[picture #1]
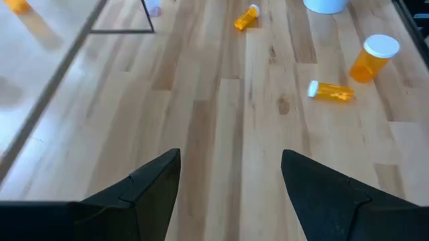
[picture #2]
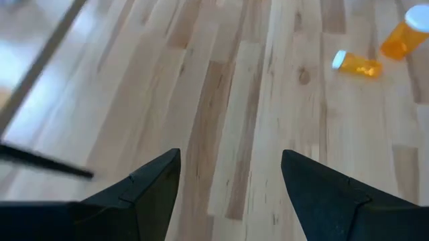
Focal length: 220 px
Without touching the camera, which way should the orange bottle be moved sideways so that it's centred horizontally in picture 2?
Left.
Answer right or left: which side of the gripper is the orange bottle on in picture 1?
Right.
